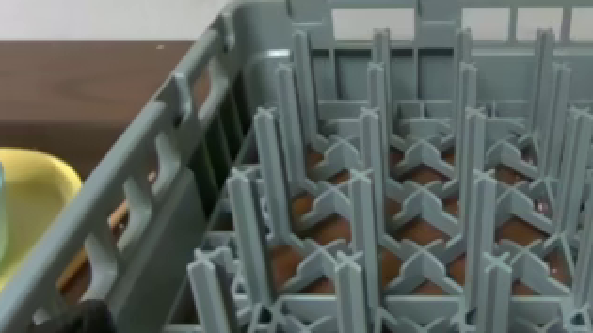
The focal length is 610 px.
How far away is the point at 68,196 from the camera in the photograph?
1.355 ft

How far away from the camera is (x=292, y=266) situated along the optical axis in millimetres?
337

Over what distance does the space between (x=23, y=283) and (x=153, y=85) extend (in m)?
0.362

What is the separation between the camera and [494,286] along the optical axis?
21.4 cm

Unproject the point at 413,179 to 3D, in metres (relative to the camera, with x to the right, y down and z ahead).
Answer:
(0.076, 0.009, 0.394)

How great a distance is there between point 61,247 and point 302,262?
125mm

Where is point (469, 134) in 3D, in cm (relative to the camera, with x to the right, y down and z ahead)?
(9.0, -1.6, 30.7)

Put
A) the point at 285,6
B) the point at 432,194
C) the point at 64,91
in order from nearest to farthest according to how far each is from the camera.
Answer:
the point at 432,194, the point at 285,6, the point at 64,91

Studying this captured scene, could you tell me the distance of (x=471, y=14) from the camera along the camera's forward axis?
19.22 inches

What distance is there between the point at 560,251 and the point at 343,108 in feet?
0.646

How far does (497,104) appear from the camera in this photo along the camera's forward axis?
0.440m

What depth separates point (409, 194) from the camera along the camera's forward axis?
14.14 inches

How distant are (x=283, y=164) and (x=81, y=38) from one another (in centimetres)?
41.3

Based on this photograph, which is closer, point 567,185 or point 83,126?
point 567,185

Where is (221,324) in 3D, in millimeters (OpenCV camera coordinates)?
(-27, 60, 246)

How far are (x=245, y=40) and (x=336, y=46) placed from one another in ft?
0.210

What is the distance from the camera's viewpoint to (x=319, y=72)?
1.488 feet

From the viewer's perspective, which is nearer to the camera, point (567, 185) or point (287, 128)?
point (567, 185)

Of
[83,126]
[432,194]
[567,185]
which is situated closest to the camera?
[567,185]

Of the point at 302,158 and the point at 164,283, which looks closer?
the point at 164,283

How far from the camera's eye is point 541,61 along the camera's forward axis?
1.359 feet

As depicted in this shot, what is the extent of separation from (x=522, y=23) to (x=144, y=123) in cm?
34.7

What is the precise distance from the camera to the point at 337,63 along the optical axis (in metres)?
0.450
